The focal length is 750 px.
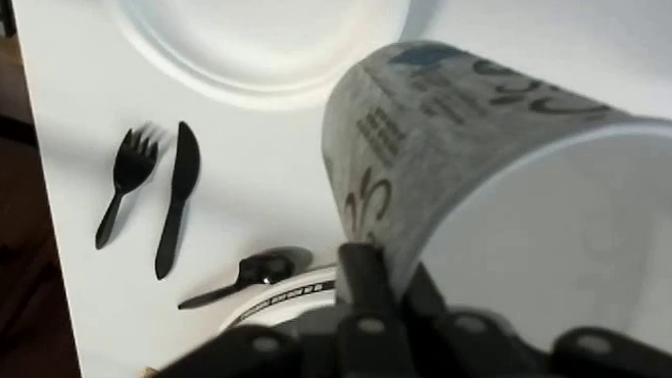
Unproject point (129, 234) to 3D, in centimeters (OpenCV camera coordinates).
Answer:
(-14.6, 3.2, 51.5)

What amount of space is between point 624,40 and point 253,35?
0.533ft

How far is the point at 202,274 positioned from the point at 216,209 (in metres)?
0.07

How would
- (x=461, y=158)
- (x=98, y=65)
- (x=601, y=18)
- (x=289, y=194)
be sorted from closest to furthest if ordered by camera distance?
(x=461, y=158), (x=601, y=18), (x=98, y=65), (x=289, y=194)

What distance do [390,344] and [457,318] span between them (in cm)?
1.6

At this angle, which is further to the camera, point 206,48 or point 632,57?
point 206,48

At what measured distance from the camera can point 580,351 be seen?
0.12m

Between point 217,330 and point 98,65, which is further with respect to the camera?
point 217,330

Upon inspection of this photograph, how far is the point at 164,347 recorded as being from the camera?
24.42 inches

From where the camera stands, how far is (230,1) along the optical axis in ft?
1.17

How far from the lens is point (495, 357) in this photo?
12.1cm

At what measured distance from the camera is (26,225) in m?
1.37

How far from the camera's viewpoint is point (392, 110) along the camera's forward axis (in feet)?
0.63

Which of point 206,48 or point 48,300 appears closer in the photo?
point 206,48

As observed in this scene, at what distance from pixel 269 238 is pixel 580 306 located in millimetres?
298

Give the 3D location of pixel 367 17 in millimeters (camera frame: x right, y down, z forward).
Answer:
(13, -76, 342)

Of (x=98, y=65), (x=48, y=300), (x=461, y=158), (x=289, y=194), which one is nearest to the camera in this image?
(x=461, y=158)

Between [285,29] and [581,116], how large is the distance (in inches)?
8.89

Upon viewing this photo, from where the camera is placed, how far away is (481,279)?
213mm

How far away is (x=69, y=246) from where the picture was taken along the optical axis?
21.39 inches

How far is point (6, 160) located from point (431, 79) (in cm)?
143.5

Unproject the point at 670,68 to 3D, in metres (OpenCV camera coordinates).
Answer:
(0.137, -0.050, 0.334)

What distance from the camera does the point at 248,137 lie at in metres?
0.42
